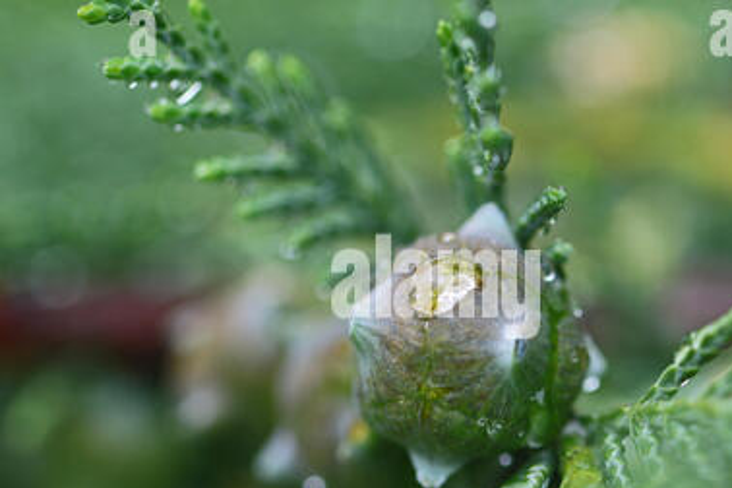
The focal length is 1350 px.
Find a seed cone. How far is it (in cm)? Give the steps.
Position in the image: (465, 361)
Endpoints: (425, 485), (508, 227)
Size in pixels = sqrt((508 - 425)^2 + (485 - 227)^2) = 271 px
Actual size: about 1.6 cm
Distance from the camera = focal length * actual size / size in pixels = 1350 * 1.6 / 271 = 8.0 cm
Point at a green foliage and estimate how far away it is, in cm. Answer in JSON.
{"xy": [707, 345], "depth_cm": 8.1}
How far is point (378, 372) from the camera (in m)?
0.082
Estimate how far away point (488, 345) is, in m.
0.080
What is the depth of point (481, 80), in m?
0.082
